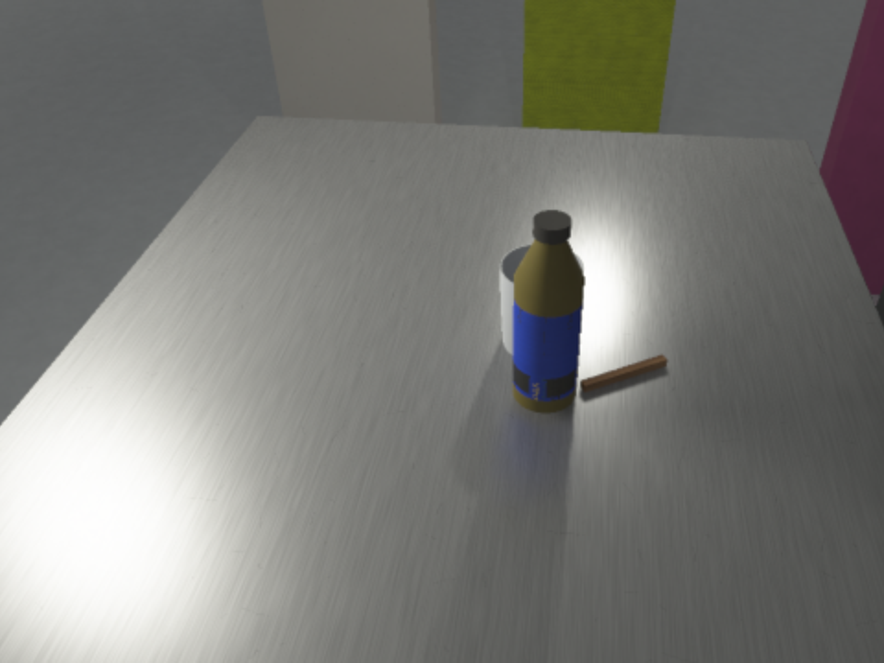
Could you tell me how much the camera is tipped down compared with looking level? 39 degrees
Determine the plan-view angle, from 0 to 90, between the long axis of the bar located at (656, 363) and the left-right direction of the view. 21 degrees
